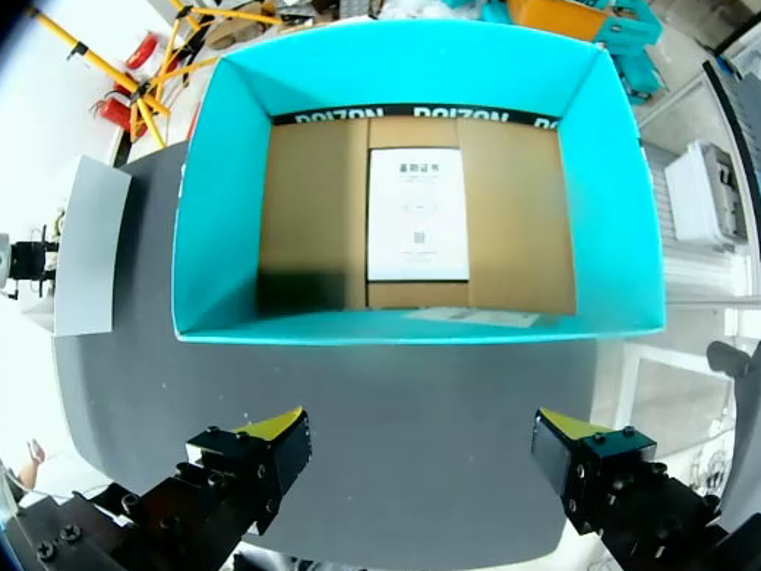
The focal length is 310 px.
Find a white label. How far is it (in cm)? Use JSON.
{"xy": [416, 217], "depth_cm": 34.7}
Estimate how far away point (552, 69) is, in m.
0.236
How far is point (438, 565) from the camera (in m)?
0.358
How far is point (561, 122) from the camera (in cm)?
32.2
